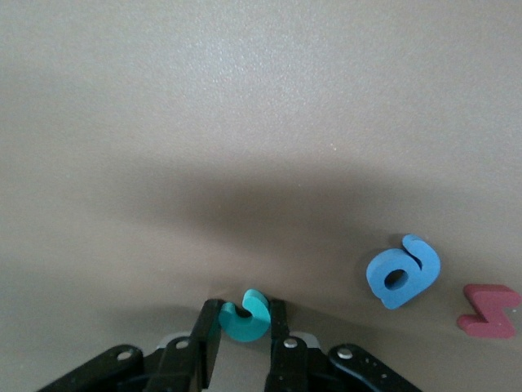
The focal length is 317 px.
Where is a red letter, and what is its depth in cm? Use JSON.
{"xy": [488, 310], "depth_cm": 14.6}
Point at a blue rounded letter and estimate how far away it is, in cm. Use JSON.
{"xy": [403, 273], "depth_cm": 14.9}
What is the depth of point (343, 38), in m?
0.13
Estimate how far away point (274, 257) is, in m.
0.15
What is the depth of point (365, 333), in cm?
16.1
